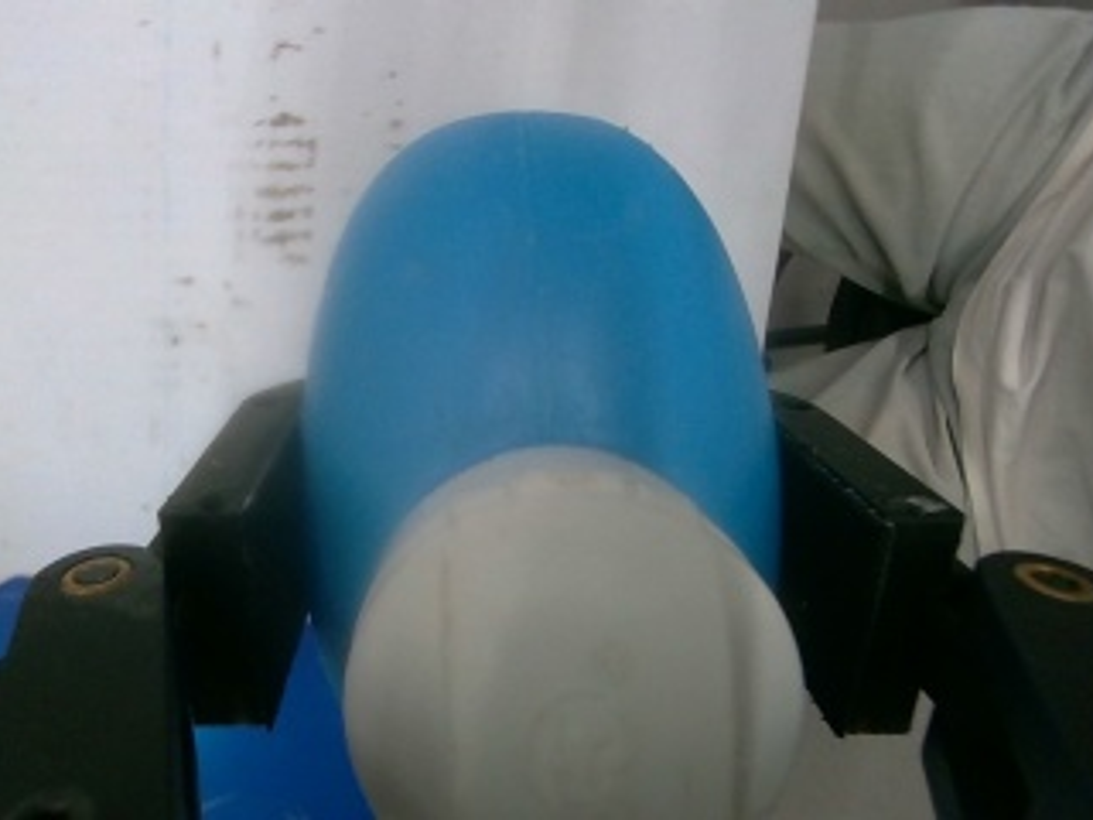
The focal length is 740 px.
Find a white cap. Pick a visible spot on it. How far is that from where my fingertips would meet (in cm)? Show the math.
Where the fingertips would meet: at (511, 459), depth ~ 11.4 cm
White cap: at (575, 688), depth ~ 5.7 cm
Forward = object depth - fingertip depth = 5.7 - 11.4 = -5.7 cm
Right of the fingertips ~ 0.0 cm
Down from the fingertips ~ 1.4 cm
Distance = sqrt(forward**2 + right**2 + down**2) = sqrt((-5.7)**2 + 0.0**2 + 1.4**2) = 5.9 cm
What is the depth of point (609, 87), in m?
0.339
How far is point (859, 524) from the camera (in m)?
0.075
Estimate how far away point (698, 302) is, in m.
0.084
